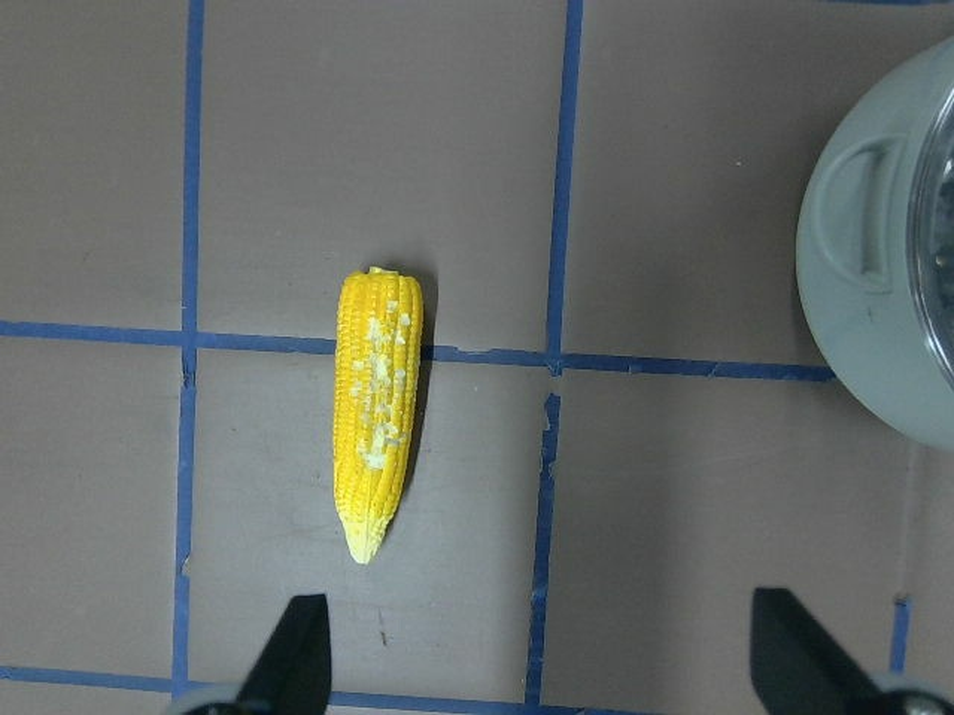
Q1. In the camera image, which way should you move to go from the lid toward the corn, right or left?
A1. left

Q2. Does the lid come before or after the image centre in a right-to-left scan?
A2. before

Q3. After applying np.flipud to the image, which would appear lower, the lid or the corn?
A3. the lid

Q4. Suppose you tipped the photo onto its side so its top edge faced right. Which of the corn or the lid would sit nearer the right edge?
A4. the lid

